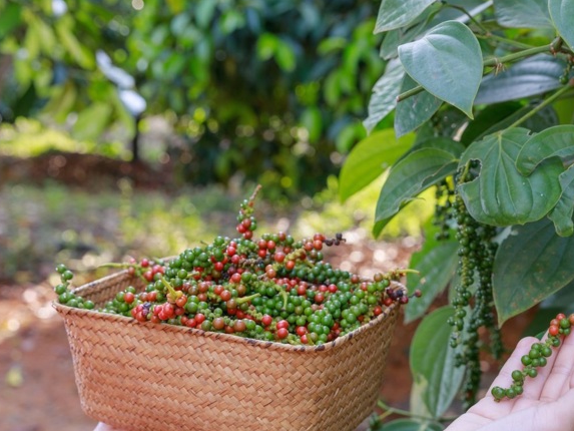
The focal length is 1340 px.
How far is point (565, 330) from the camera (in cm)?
101.0
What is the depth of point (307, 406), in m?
1.027
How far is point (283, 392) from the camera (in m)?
1.014
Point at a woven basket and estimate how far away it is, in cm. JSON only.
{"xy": [225, 383], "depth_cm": 102.7}
